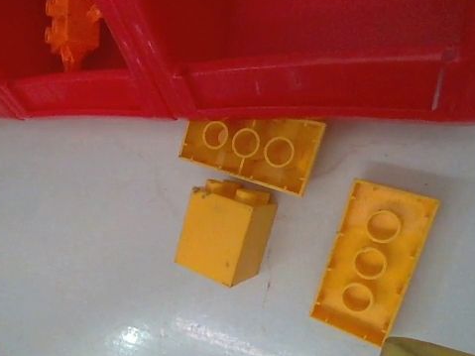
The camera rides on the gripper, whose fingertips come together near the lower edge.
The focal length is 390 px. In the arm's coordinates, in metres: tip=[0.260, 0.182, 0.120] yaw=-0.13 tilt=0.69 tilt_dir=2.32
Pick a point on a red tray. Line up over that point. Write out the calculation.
Red tray: at (245, 47)
Spot straight below the gripper: (307, 278)
Error right in the picture ~ -0.031 m
Error up in the picture ~ 0.112 m
Picture right, in the arm's axes = (cos(yaw), sin(yaw)) = (cos(-0.13), sin(-0.13)) = (0.992, -0.130)
Picture up, in the arm's axes = (-sin(yaw), cos(yaw)) = (0.130, 0.992)
Move = error right * picture right + error up * picture up = -0.031 * (0.992, -0.130) + 0.112 * (0.130, 0.992) = (-0.016, 0.115) m
Target = tip + move = (0.260, 0.182) + (-0.016, 0.115) = (0.244, 0.297) m
Distance to move = sqrt((-0.016)**2 + 0.115**2) = 0.116 m
Lined up already (within 0.02 m)? 0.116 >= 0.02, so no
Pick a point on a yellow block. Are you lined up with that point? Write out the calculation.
Yellow block: at (272, 153)
Spot straight below the gripper: (307, 278)
Error right in the picture ~ -0.012 m
Error up in the picture ~ 0.058 m
Picture right, in the arm's axes = (cos(yaw), sin(yaw)) = (cos(-0.13), sin(-0.13)) = (0.992, -0.130)
Picture up, in the arm's axes = (-sin(yaw), cos(yaw)) = (0.130, 0.992)
Move = error right * picture right + error up * picture up = -0.012 * (0.992, -0.130) + 0.058 * (0.130, 0.992) = (-0.004, 0.059) m
Target = tip + move = (0.260, 0.182) + (-0.004, 0.059) = (0.256, 0.241) m
Distance to move = sqrt((-0.004)**2 + 0.059**2) = 0.059 m
Lined up (within 0.02 m)? 0.059 >= 0.02, so no
